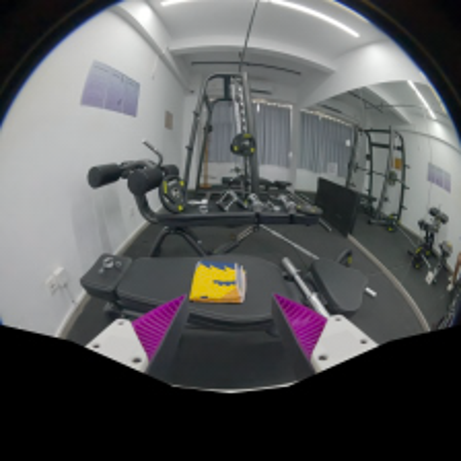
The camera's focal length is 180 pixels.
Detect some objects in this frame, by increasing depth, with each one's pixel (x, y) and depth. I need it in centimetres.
- black weight bench: [138, 287]; 59.7 cm
- yellow and blue towel: [213, 280]; 64.4 cm
- black weight plate: [171, 192]; 112.4 cm
- dumbbell: [256, 204]; 119.6 cm
- dumbbell: [287, 202]; 125.5 cm
- black weight plate: [243, 145]; 218.1 cm
- black flat panel: [338, 204]; 254.6 cm
- gray curtain: [272, 124]; 434.5 cm
- gray curtain: [324, 140]; 448.1 cm

